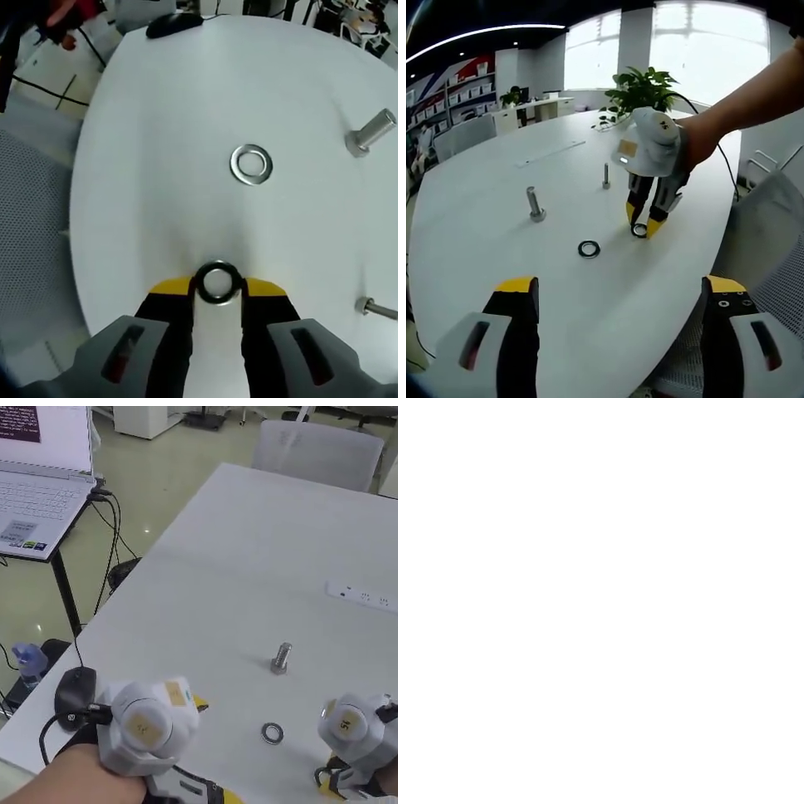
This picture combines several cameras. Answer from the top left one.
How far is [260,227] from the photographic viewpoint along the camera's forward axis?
0.405 feet

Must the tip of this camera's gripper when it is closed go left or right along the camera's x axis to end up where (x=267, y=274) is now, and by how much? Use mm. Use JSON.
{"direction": "right", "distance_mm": 37}

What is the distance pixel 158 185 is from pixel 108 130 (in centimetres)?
9.2

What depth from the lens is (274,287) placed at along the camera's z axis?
86 millimetres

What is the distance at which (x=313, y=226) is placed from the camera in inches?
4.66

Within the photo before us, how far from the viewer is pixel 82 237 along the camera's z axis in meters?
0.138

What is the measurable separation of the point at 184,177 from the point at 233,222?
5.1cm

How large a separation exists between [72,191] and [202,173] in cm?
13.7

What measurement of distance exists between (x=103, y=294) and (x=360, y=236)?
244mm

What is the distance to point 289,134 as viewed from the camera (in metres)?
0.138

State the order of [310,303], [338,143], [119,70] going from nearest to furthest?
1. [310,303]
2. [338,143]
3. [119,70]

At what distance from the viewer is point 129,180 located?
144 millimetres

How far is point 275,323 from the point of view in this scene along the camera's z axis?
57 millimetres

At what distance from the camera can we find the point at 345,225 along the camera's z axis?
114 mm

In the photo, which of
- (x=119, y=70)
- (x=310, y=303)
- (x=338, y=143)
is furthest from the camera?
(x=119, y=70)

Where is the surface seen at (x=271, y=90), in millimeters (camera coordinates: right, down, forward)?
(75, -117, 152)

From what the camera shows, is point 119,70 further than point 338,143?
Yes

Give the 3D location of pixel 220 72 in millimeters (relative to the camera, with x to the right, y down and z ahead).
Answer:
(21, -146, 164)

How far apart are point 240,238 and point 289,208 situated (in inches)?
1.79

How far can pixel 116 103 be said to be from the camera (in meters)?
0.170

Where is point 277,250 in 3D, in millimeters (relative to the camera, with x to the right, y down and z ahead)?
(58, 38, 118)

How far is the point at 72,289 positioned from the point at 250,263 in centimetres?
17.9

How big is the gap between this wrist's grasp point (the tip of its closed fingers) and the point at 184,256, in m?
0.033

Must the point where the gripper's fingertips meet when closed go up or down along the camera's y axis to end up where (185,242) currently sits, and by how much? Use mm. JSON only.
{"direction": "up", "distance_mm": 32}

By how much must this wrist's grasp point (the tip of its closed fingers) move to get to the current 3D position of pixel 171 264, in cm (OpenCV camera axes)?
(-3.5, -1.5, 0.1)

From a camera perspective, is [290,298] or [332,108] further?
[332,108]
